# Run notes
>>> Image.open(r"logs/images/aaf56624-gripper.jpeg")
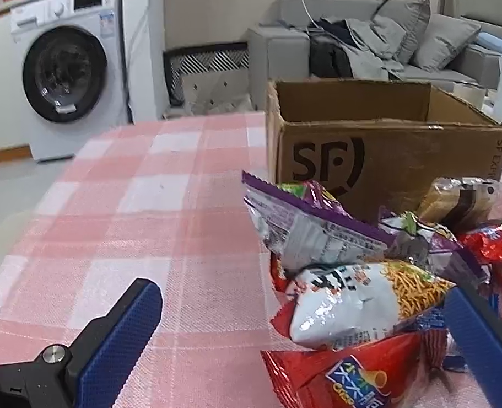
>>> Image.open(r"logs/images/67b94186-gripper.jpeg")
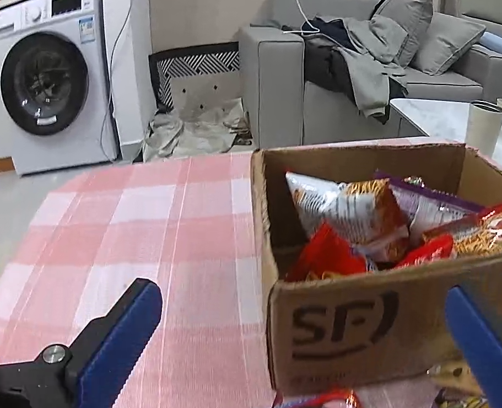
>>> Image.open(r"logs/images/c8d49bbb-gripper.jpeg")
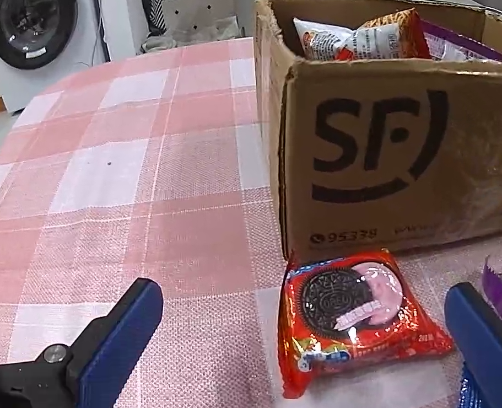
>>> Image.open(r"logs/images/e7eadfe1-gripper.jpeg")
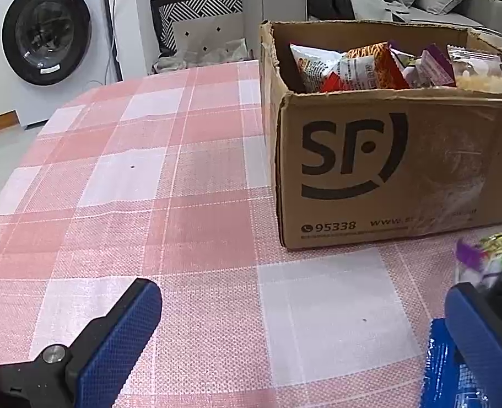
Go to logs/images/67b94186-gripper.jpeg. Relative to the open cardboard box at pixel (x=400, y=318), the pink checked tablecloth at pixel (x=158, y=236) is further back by 0.7 ft.
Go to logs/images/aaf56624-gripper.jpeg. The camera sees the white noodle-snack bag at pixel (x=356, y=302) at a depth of 0.5 ft.
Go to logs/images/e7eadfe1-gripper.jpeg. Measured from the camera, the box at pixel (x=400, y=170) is 0.6 ft away.
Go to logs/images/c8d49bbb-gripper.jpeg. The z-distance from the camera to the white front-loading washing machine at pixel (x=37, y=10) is 3.9 ft.
